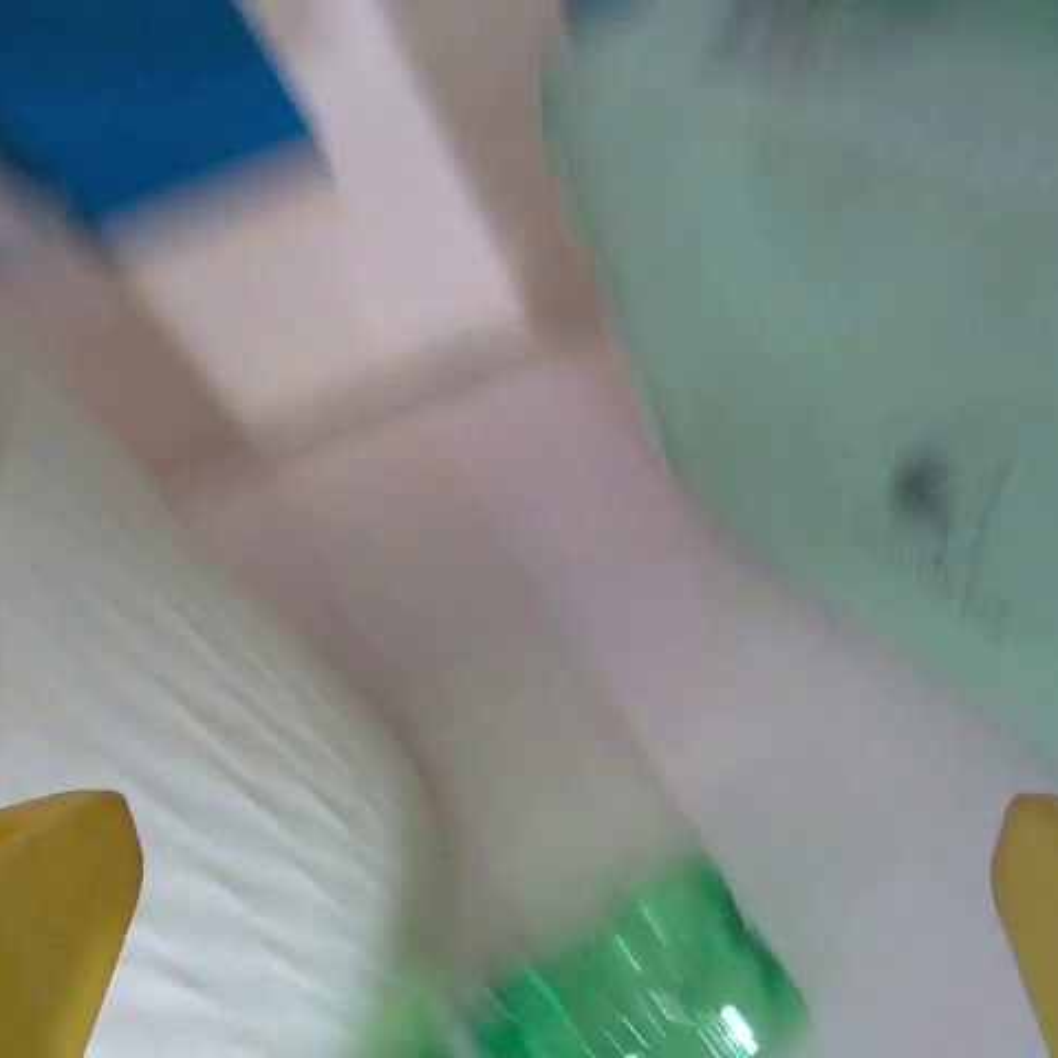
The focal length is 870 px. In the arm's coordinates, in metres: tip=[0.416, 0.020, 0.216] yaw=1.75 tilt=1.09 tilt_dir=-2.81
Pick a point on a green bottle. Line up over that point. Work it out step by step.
Green bottle: at (671, 979)
Spot straight below the gripper: (748, 1012)
Offset right in the image ≈ -0.021 m
Offset up in the image ≈ 0.008 m
Image right, in the arm's axes = (cos(yaw), sin(yaw)) = (cos(1.75), sin(1.75)) = (-0.178, 0.984)
Image up, in the arm's axes = (-sin(yaw), cos(yaw)) = (-0.984, -0.178)
Move = offset right × image right + offset up × image up = -0.021 × (-0.178, 0.984) + 0.008 × (-0.984, -0.178) = (-0.004, -0.022) m
New position = tip + move = (0.416, 0.020) + (-0.004, -0.022) = (0.412, -0.002) m
Length of the move = √((-0.004)² + (-0.022)²) = 0.022 m
Lined up before moving (within 0.02 m)? 0.022 ≥ 0.02, so no
